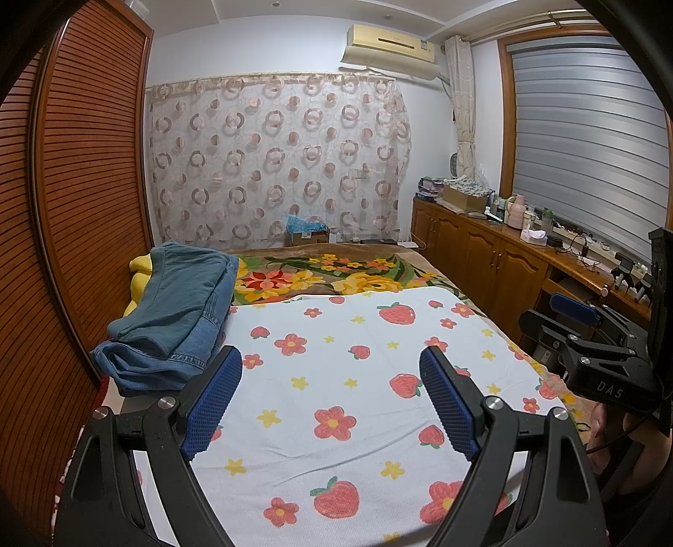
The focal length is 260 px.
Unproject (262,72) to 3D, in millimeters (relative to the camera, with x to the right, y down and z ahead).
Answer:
(-524, -1653, 1500)

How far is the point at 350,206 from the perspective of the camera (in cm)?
211.9

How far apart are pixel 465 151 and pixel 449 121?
0.429 m

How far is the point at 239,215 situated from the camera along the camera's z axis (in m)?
1.964

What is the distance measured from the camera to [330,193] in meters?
2.044

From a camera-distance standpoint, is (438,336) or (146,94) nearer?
(438,336)

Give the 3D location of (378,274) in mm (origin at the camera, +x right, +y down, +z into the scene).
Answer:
(240, -42, 1268)

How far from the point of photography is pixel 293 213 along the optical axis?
205.7 cm

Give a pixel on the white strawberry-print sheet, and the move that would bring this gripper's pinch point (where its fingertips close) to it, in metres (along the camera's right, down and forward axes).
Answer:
(336, 378), offset (0.011, 0.099, 0.223)

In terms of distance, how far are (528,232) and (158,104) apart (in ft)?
9.160

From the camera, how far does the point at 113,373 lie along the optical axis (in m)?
0.224

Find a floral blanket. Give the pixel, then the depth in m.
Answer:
[336, 270], 1.280 m

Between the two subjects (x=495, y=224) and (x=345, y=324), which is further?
(x=495, y=224)

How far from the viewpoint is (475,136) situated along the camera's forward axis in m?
1.724

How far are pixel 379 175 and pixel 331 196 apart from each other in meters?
0.450

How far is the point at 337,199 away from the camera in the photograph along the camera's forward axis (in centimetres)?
207.7

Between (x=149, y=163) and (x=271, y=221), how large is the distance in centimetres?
118.7

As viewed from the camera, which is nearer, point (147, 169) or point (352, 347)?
point (352, 347)

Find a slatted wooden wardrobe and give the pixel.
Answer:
(76, 210)

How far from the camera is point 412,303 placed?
535 millimetres
